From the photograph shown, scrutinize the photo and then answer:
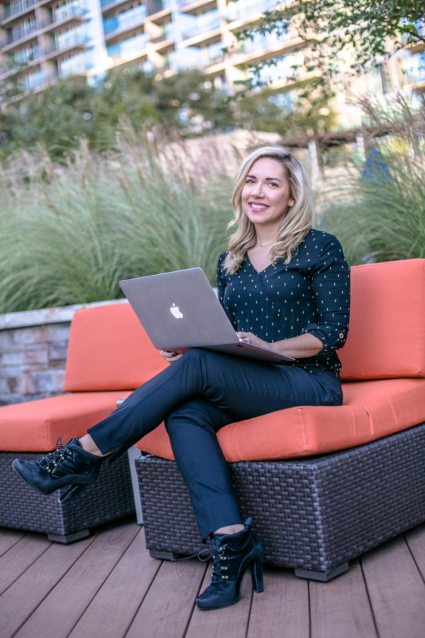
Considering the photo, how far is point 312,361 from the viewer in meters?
1.88

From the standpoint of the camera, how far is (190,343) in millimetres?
1805

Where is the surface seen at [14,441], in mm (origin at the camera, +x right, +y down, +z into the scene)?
(-755, 466, 2246)

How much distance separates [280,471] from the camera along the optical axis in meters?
1.61

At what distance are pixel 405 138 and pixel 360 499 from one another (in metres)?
1.99

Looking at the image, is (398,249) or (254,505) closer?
(254,505)

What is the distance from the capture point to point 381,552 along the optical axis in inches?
69.1

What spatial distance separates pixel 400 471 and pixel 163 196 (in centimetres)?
252

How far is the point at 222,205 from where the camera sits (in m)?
3.87

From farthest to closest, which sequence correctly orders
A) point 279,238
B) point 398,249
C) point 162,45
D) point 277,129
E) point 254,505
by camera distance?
point 162,45, point 277,129, point 398,249, point 279,238, point 254,505

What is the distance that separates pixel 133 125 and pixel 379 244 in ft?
17.7

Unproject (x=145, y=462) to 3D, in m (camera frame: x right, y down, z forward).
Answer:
(-0.22, 0.47, 1.92)

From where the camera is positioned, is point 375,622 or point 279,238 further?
point 279,238

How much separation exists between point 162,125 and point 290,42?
908 inches

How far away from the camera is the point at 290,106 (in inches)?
687

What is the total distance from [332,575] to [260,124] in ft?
53.9

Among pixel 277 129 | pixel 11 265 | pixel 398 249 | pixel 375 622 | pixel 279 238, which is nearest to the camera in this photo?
pixel 375 622

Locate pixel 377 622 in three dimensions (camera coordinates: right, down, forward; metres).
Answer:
(0.37, 0.69, 1.34)

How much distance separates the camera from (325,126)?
50.9 ft

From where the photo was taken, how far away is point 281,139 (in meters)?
4.81

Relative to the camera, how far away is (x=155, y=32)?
3212 centimetres

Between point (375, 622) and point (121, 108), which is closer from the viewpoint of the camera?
point (375, 622)

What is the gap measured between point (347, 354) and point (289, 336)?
328mm
